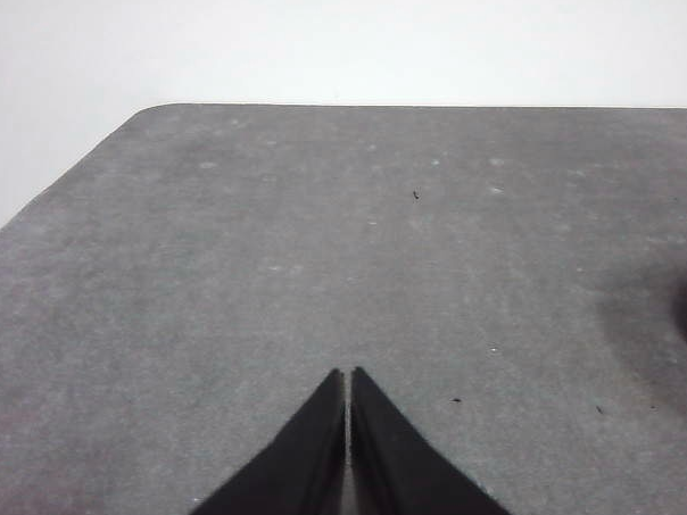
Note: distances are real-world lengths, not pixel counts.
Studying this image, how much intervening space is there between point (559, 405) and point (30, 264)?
0.360 m

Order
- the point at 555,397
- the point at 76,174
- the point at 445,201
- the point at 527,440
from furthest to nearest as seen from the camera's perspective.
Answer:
the point at 76,174, the point at 445,201, the point at 555,397, the point at 527,440

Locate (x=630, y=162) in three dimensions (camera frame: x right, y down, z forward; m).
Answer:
(0.302, -0.101, 0.544)

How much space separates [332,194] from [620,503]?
0.329 meters

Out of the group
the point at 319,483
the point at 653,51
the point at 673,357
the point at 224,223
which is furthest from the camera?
the point at 653,51

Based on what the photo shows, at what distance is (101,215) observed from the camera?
1.436 ft

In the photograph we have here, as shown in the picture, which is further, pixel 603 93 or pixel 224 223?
pixel 603 93

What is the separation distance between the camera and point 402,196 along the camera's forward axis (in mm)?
474

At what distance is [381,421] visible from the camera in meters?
0.094

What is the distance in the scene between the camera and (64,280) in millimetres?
358

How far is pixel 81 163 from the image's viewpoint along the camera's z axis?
53.2 centimetres

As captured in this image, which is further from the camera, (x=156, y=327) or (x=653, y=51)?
(x=653, y=51)

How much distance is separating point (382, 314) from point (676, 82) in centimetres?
61.5

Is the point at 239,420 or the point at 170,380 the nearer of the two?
the point at 239,420

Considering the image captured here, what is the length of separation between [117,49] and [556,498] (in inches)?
27.00

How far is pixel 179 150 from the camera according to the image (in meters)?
0.564

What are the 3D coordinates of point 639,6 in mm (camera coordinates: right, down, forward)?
(366, -311, 638)

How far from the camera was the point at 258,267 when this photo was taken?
1.224 ft

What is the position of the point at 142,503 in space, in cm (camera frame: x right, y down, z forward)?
(-8.5, 10.4, 22.1)

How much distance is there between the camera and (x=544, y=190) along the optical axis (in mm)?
486

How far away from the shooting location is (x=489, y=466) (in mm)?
236

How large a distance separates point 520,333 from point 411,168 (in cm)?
25.6

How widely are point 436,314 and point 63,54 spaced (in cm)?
60.8
